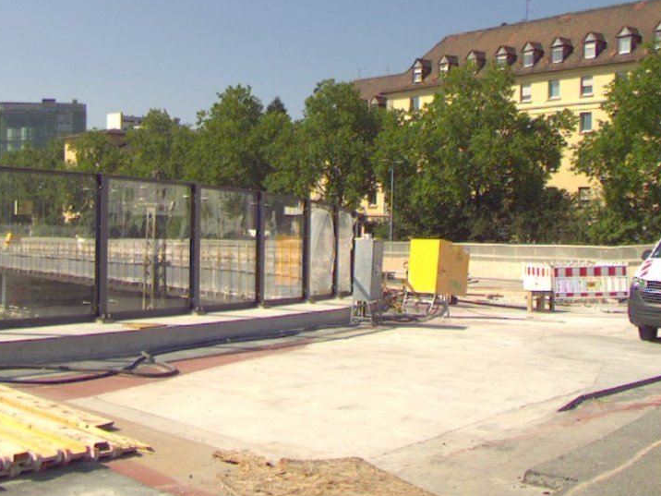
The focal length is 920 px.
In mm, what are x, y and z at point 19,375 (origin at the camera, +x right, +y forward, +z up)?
(-3052, 8673, -1217)

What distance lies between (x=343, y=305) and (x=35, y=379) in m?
8.81

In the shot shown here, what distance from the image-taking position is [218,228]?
69147 mm

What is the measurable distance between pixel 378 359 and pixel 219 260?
3022 cm

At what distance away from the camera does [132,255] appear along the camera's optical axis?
50.5 m

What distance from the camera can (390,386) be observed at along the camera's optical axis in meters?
9.53

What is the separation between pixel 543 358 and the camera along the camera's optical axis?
1257 centimetres

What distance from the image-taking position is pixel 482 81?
81696 mm

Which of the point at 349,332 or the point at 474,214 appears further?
the point at 474,214

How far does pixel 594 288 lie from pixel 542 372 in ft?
64.6

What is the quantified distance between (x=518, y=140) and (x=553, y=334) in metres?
64.4

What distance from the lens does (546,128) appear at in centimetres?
8081

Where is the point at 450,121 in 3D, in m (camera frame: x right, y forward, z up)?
(9.46, 77.99, 10.03)

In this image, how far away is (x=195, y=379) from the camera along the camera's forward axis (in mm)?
9171

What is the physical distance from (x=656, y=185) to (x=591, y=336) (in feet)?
201

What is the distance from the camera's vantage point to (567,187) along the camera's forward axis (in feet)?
249

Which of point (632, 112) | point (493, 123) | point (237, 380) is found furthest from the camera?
point (493, 123)

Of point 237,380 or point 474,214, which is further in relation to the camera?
point 474,214

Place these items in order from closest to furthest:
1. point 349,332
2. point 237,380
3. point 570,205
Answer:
1. point 237,380
2. point 349,332
3. point 570,205

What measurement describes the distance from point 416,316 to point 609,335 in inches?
126

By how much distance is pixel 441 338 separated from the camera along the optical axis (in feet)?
46.1

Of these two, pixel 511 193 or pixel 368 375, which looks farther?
pixel 511 193

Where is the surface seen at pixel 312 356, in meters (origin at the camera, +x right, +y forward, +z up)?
(-0.25, 11.20, -1.26)
